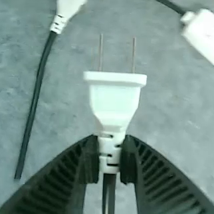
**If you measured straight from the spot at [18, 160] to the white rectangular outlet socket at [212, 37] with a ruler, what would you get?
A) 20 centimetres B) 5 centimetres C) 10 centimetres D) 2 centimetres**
A

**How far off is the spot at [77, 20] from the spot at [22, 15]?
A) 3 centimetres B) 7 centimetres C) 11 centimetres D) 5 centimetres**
D

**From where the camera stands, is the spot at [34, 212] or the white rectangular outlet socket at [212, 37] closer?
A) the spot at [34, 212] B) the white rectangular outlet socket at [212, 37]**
A

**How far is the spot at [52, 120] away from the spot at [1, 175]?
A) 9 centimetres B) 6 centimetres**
B

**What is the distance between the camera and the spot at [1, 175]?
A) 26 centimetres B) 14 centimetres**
A

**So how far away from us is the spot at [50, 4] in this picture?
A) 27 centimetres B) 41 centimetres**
A

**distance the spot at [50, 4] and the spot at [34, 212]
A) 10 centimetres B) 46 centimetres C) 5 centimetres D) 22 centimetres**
D

